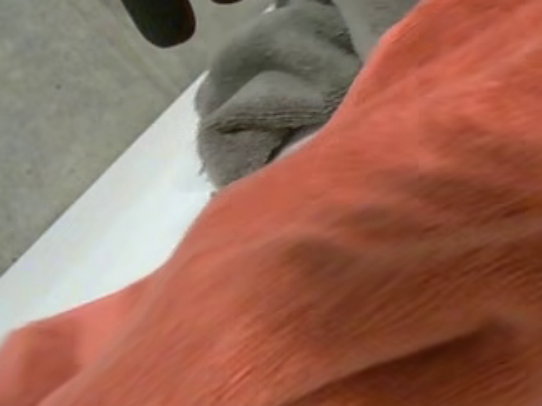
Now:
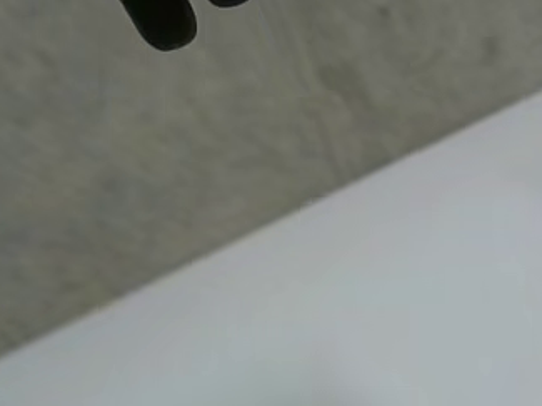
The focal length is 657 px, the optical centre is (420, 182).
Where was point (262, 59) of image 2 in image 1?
[38, 7]
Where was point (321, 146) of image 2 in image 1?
[136, 70]
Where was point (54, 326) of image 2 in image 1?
out of view
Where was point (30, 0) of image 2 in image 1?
out of view
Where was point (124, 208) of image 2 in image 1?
out of view
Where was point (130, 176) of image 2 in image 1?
out of view
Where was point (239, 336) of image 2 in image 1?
[99, 253]
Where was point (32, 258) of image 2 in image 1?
out of view
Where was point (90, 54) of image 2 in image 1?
out of view
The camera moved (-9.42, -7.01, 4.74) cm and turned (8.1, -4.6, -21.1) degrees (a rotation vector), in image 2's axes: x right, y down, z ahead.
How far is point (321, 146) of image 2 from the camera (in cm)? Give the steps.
In image 1: (136, 70)
Lens distortion: small
With the camera's turn undone = (136, 70) rotated by (-8.1, 4.6, 21.1) degrees = (241, 84)
Disparity in x = 241 - 321 = -80 px
Pixels from centre = 241 - 420 = -179 px
Depth = (focal length × move right - pixels from centre × move ahead) / disparity = (657 × (-9.42) - (-179) × 4.74) / (-80) = (-6188.94 - (-848.46)) / (-80) = -5340.48 / (-80) = 66.8 cm
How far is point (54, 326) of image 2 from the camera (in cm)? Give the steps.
In image 1: out of view, so can't triangulate
Estimated depth ≈ 57.1 cm
